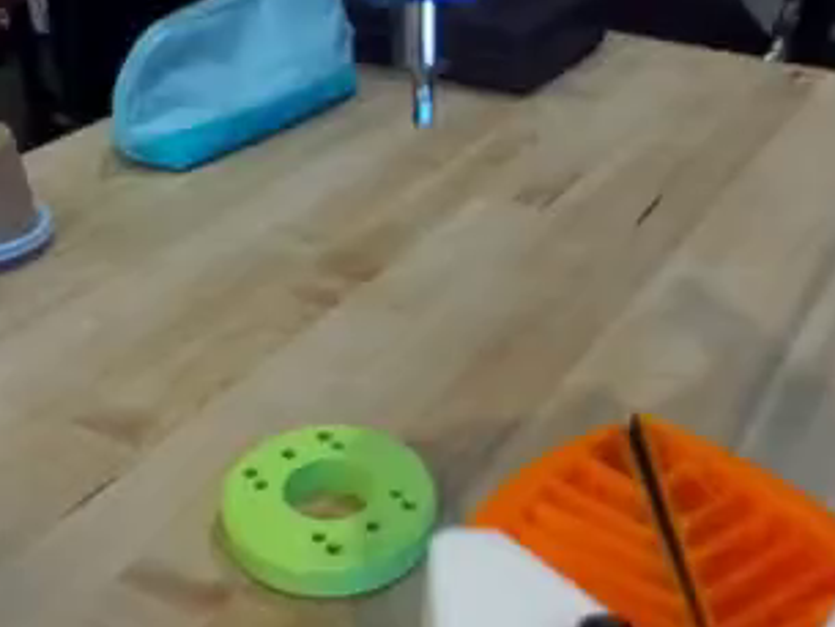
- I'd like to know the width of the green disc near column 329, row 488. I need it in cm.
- About 8.6 centimetres, judging by the image.
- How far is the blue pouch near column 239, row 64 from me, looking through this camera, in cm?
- Somewhere near 72.3 centimetres.
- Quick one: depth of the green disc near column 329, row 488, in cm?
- Roughly 42.7 centimetres.
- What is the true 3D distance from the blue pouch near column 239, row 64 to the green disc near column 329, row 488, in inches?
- My estimate is 16.5 inches.
